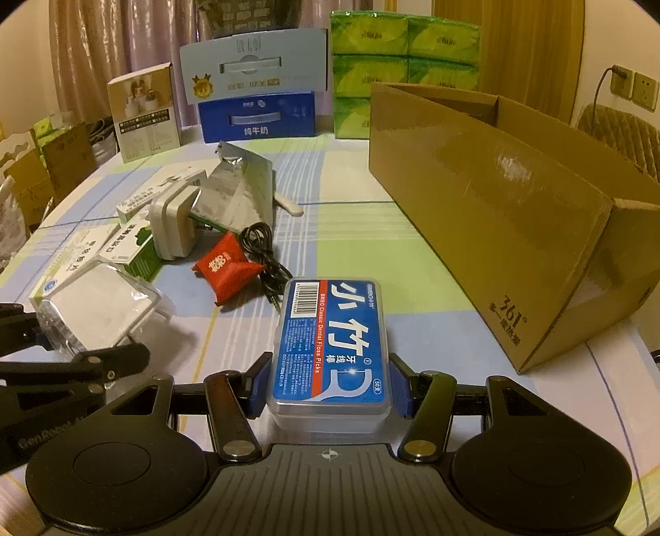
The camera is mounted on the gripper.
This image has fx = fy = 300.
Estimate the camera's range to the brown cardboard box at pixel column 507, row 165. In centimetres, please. 15 cm
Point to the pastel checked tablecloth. column 354, row 198
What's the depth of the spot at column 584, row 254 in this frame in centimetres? 11 cm
